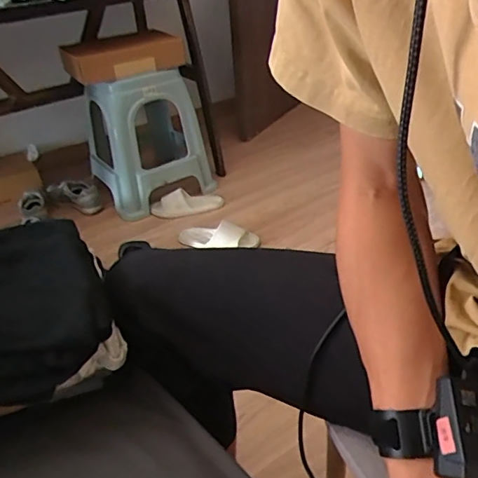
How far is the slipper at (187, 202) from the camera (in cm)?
173.3
